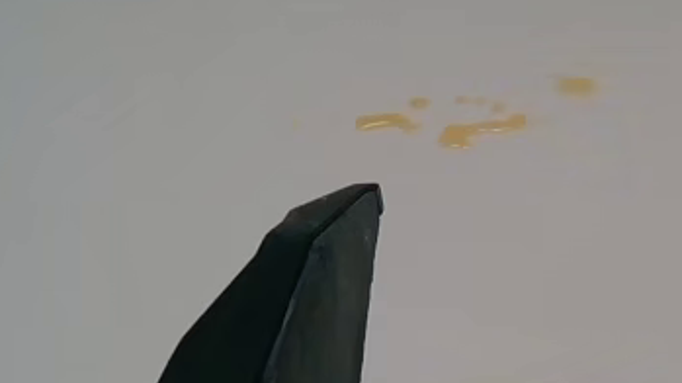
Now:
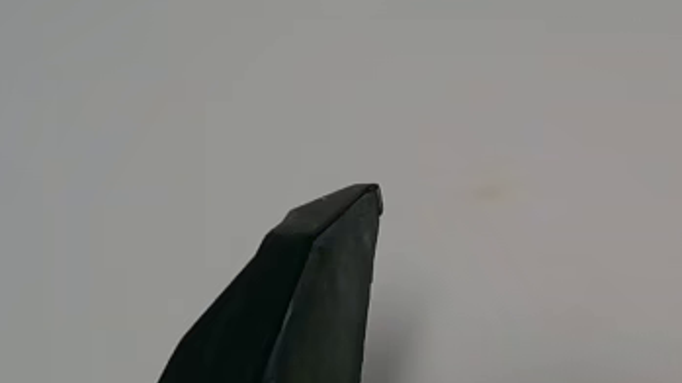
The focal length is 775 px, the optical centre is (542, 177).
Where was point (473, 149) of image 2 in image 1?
[476, 352]
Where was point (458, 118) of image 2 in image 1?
[466, 322]
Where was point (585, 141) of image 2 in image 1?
[567, 364]
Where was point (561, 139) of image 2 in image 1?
[548, 358]
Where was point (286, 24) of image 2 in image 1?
hidden
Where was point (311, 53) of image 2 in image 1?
hidden
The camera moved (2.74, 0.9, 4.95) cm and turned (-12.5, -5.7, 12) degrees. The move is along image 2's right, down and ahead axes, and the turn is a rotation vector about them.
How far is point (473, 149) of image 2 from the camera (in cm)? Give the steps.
In image 1: (476, 352)
Lens distortion: small
With the camera's turn undone = (476, 352) rotated by (12.5, 5.7, -12) degrees = (573, 183)
Shift in x = 573 - 473 = 100 px
Pixels from centre = 573 - 542 = 31 px
Depth = (focal length × move right - pixels from centre × move ahead) / shift = (775 × 2.74 - 31 × 4.95) / 100 = (2123.5 - 153.45) / 100 = 1970.05 / 100 = 19.7 cm
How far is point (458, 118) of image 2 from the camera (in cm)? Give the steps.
In image 1: (466, 322)
Lens distortion: small
With the camera's turn undone = (466, 322) rotated by (12.5, 5.7, -12) degrees = (557, 156)
Shift in x = 557 - 458 = 99 px
Pixels from centre = 557 - 542 = 15 px
Depth = (focal length × move right - pixels from centre × move ahead) / shift = (775 × 2.74 - 15 × 4.95) / 99 = (2123.5 - 74.25) / 99 = 2049.25 / 99 = 20.7 cm
